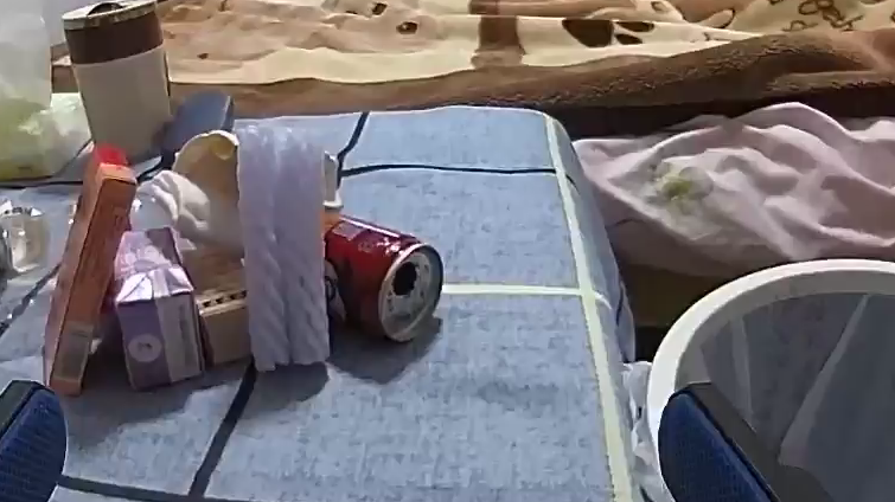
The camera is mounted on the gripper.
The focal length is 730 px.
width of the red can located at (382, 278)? 5.7 cm
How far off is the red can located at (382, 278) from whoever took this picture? 32.4 cm
